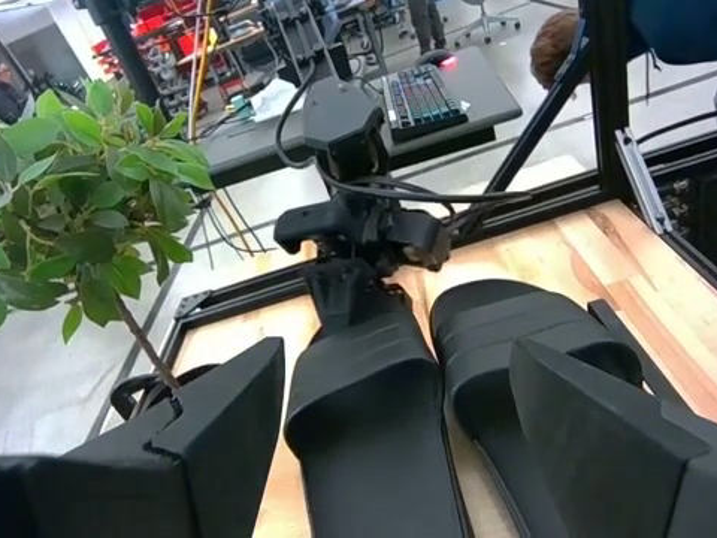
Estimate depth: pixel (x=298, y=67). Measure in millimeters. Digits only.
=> 560
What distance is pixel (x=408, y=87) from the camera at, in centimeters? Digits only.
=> 118.7
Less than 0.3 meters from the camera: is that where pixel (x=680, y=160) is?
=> no
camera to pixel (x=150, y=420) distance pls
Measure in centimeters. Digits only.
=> 6.7
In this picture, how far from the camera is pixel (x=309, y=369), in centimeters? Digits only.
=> 34.6
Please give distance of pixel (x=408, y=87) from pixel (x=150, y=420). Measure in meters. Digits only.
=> 1.222
